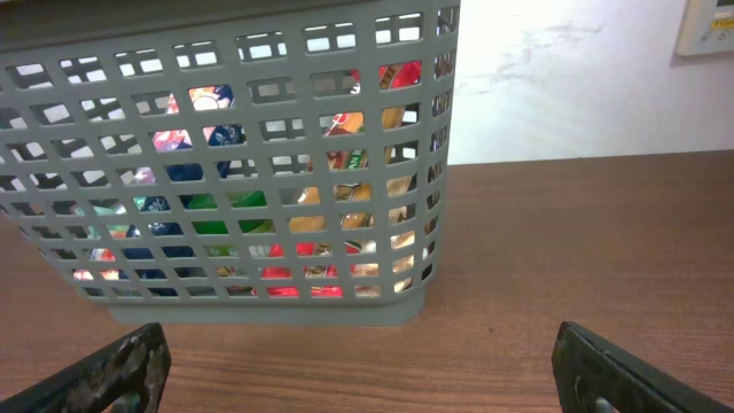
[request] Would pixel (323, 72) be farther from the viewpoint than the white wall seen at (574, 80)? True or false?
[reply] false
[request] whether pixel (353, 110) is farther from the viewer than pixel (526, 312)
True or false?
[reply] false
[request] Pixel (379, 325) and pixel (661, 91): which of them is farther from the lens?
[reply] pixel (661, 91)
